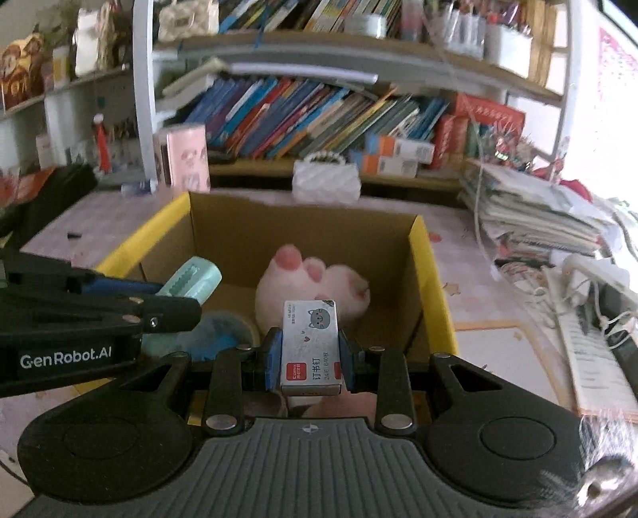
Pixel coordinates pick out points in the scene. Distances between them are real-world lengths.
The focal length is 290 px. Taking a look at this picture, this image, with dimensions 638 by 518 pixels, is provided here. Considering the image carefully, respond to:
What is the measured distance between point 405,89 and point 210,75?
1.428ft

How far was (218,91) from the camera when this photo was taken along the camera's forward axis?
568mm

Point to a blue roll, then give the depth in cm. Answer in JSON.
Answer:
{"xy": [223, 335], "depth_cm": 25.2}

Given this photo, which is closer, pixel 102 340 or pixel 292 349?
pixel 102 340

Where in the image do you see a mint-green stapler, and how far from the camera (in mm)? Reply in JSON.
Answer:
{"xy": [191, 283], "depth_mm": 166}

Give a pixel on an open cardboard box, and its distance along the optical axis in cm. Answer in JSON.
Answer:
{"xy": [435, 279], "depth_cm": 19.0}

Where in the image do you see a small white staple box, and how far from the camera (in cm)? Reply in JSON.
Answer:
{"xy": [309, 347], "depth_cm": 12.0}

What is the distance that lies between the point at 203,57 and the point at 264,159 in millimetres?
406

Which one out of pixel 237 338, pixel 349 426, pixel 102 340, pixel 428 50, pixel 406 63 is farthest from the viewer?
pixel 406 63

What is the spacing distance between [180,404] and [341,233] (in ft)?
0.786

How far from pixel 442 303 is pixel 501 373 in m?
0.177

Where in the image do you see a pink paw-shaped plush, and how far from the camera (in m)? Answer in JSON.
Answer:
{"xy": [315, 287], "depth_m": 0.254}

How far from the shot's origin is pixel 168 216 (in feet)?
0.865

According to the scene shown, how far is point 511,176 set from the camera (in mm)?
432

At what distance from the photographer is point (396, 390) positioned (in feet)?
0.221

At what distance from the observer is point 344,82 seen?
0.549 m

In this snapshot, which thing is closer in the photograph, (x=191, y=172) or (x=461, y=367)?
(x=461, y=367)

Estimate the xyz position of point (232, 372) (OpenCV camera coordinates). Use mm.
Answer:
(-20, 29, 75)

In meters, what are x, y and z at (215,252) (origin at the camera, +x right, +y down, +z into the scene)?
(-0.105, -0.014, 0.331)

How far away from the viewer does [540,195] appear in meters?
0.370

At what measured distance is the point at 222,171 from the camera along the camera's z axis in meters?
0.616

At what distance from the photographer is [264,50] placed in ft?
1.773
